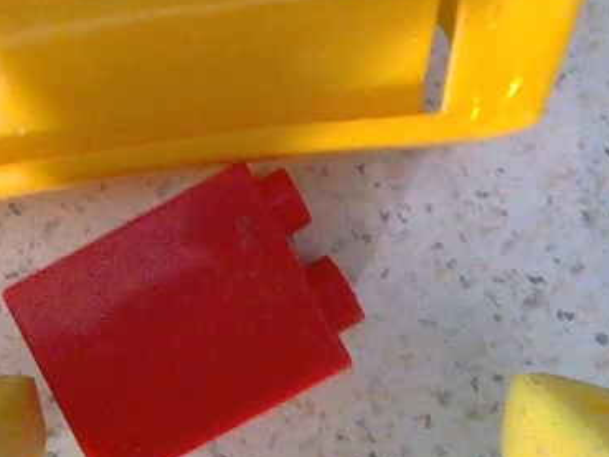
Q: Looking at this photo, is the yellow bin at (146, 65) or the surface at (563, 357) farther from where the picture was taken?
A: The surface at (563, 357), by depth.
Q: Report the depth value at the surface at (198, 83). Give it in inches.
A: 3.1in or so.
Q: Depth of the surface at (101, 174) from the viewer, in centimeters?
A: Depth: 8.7cm.
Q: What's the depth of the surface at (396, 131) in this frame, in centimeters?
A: The camera is 8.7cm from the surface at (396, 131).
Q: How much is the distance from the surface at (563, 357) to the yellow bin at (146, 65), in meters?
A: Roughly 0.091m in a straight line.
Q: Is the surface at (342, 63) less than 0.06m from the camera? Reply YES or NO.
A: NO
